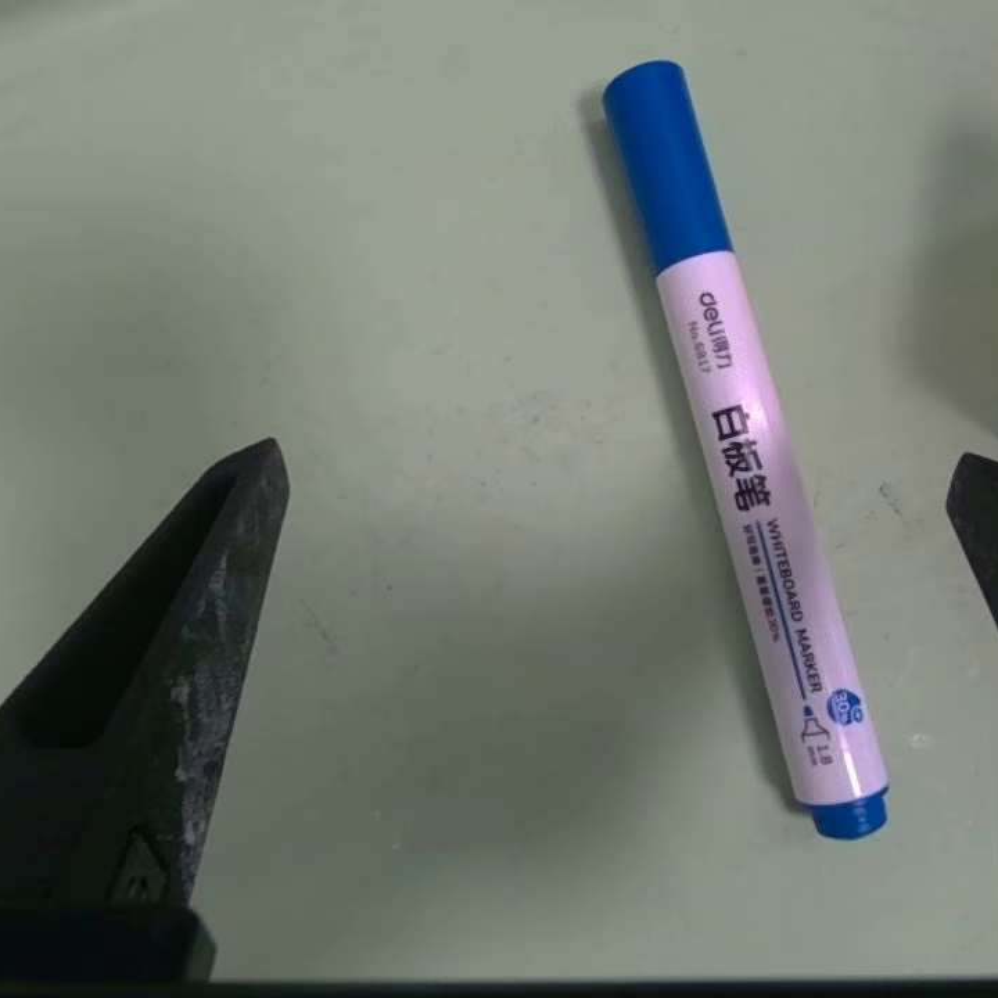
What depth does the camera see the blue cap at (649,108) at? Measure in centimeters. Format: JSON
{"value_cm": 16.6}

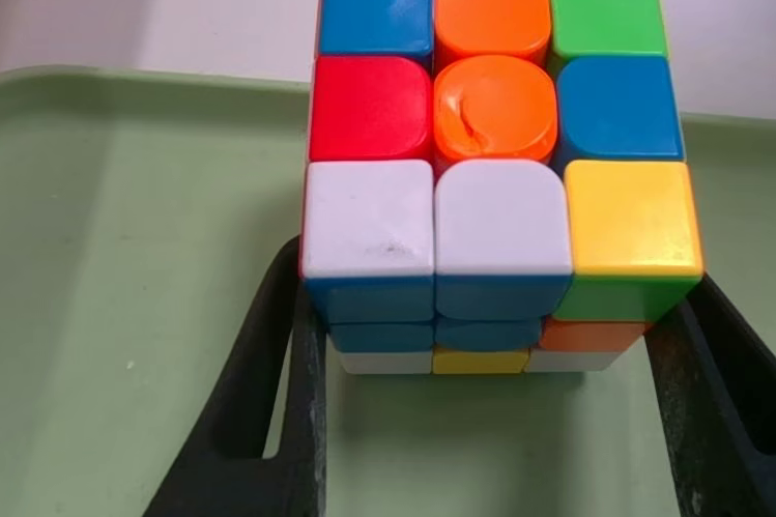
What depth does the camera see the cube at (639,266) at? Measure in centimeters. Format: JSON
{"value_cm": 9.8}

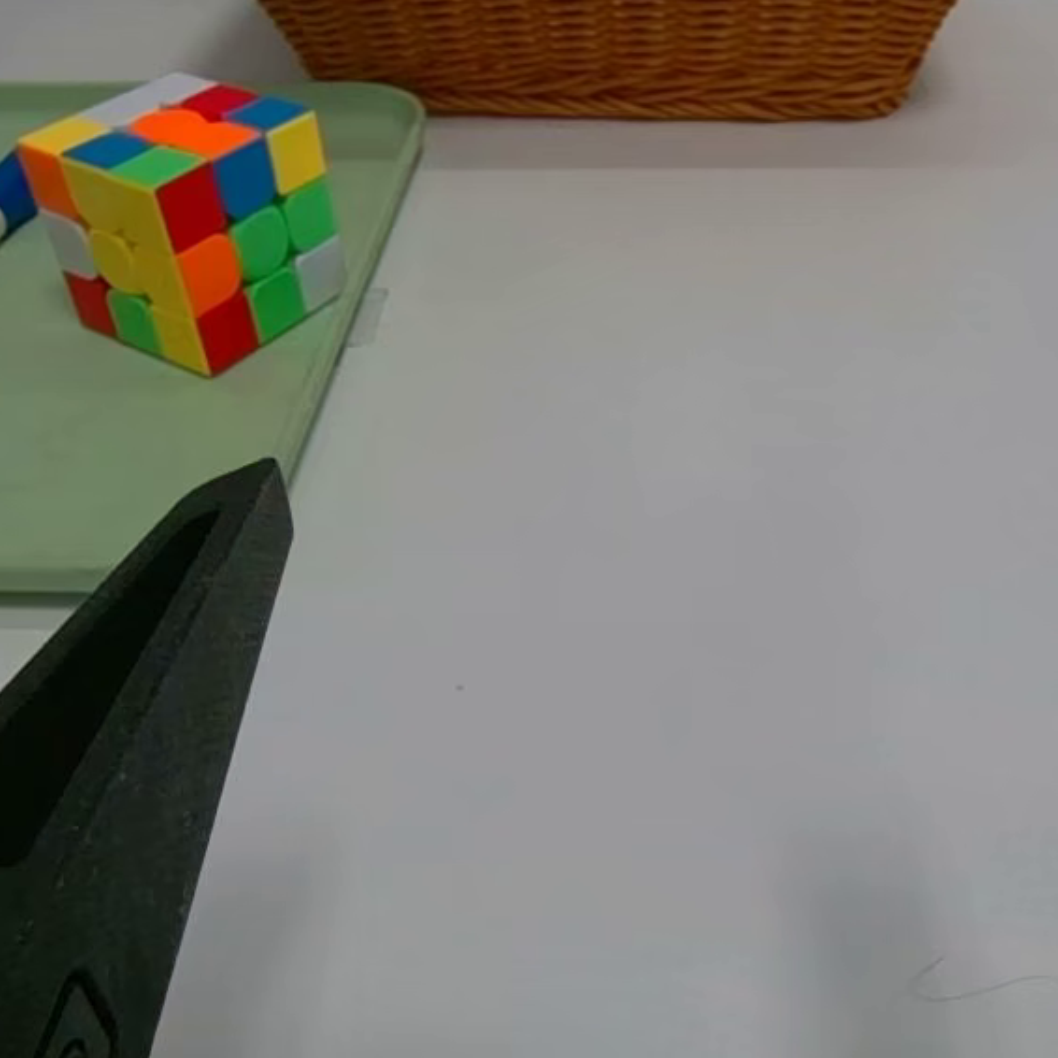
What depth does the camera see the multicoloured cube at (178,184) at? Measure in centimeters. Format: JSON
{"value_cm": 29.2}

